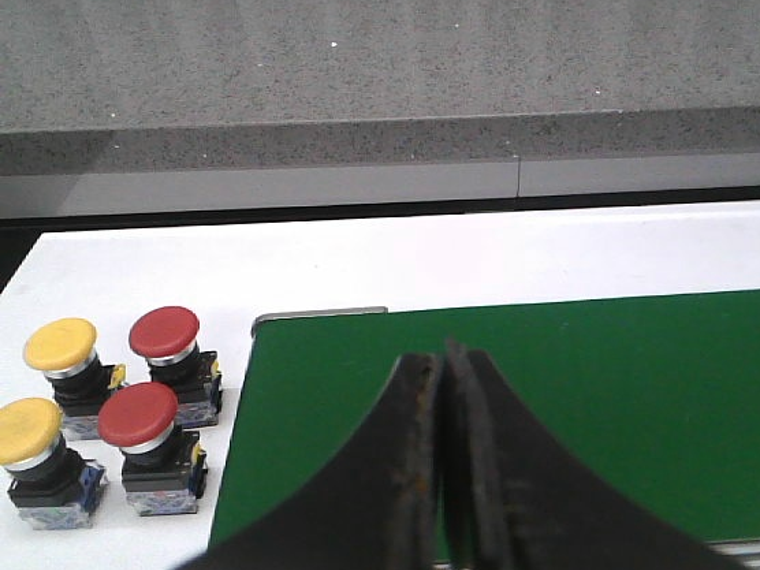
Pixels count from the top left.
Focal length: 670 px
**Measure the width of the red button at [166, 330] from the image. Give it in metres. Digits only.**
0.037

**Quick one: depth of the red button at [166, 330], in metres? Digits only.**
0.383

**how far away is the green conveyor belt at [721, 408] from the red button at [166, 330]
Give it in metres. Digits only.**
0.302

